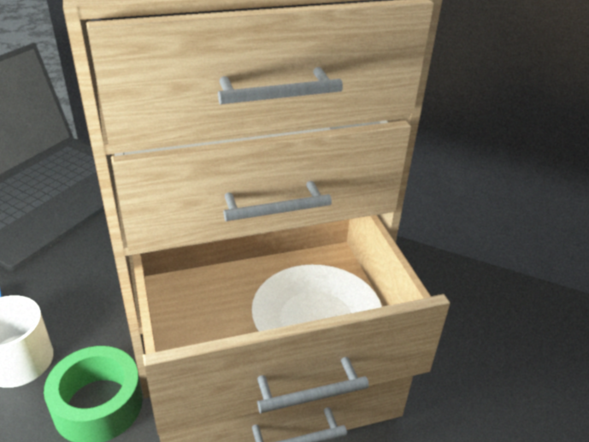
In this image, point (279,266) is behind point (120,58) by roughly 28.5 centimetres.
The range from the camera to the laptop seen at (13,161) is 109.3 centimetres.
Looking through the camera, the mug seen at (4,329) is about 78.6 centimetres away.
